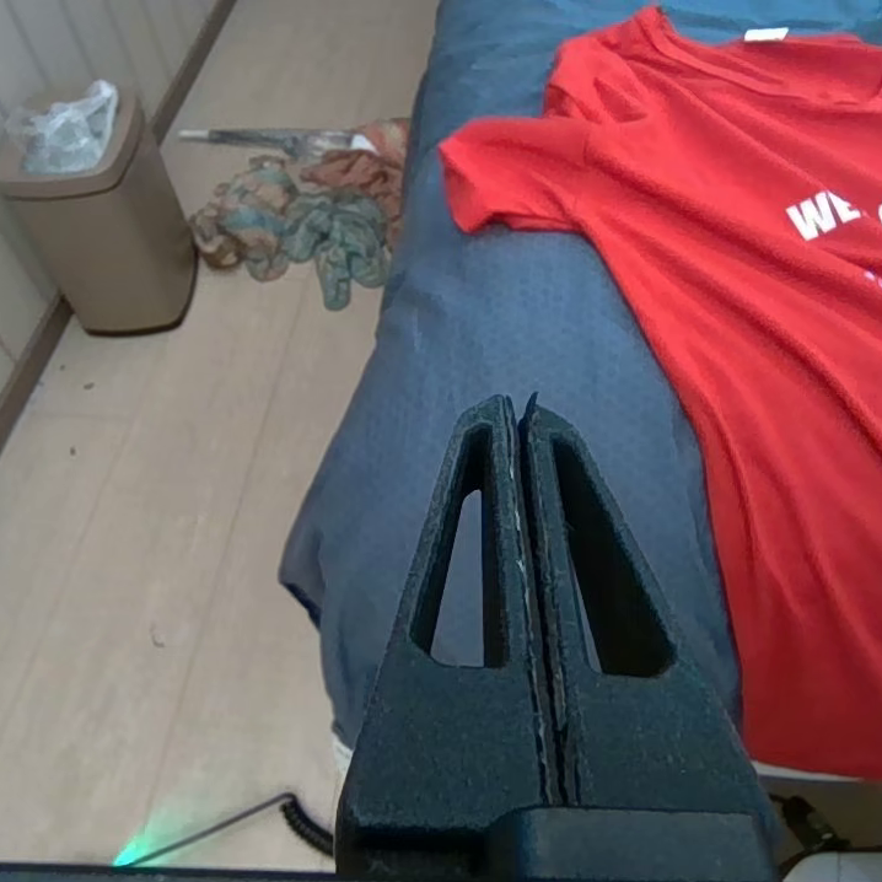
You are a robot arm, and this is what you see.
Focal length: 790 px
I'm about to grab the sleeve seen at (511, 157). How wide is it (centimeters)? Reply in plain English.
For the sleeve seen at (511, 157), the width is 8.9 cm.
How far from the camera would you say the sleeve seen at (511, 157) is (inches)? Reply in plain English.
From where the picture was taken, the sleeve seen at (511, 157) is about 19.8 in away.
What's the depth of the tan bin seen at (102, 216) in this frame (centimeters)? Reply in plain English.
The tan bin seen at (102, 216) is at a depth of 111.2 cm.
